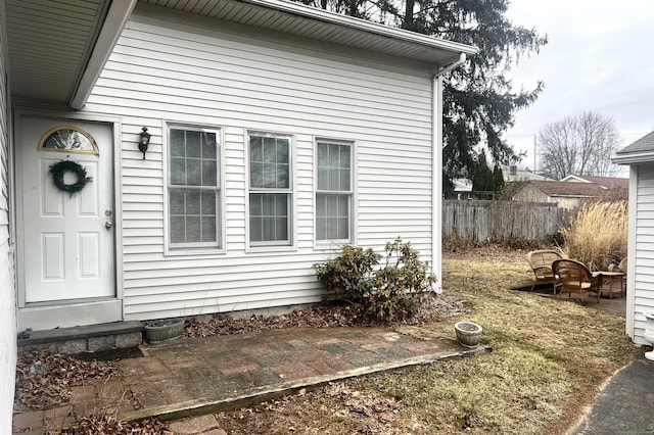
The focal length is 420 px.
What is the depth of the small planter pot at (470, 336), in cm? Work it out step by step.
Endpoints: (454, 332), (483, 332)
Physical size ≈ 30.1 cm
Apparent size = 483 - 454 = 29 px
Depth = focal length · physical size / apparent size = 420 · 30.1 / 29 = 435.9 cm
